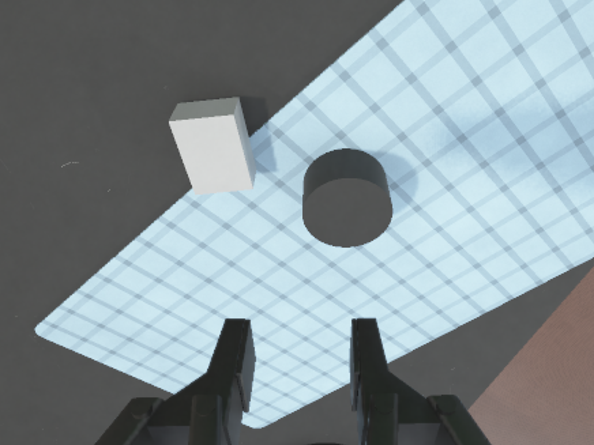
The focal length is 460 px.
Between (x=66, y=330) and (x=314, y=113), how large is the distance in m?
0.272

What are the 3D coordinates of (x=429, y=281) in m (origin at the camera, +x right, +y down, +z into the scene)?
(0.100, 0.044, 0.337)

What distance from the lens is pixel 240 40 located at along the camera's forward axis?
0.227 metres

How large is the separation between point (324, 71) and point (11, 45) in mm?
154

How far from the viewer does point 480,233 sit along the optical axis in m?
0.305

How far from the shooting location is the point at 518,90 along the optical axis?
0.236m

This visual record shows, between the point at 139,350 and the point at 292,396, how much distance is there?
0.147m

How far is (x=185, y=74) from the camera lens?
24.1 cm

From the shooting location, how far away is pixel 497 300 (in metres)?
0.350

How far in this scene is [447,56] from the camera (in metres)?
0.226

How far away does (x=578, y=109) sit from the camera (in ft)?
0.792

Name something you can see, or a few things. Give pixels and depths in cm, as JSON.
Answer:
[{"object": "cap", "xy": [346, 199], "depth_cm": 25.1}, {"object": "block", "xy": [214, 144], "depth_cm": 24.3}]

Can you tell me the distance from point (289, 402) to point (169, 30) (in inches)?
13.98

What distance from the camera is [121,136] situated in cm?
26.7

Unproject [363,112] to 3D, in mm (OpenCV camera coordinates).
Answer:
(37, -61, 248)
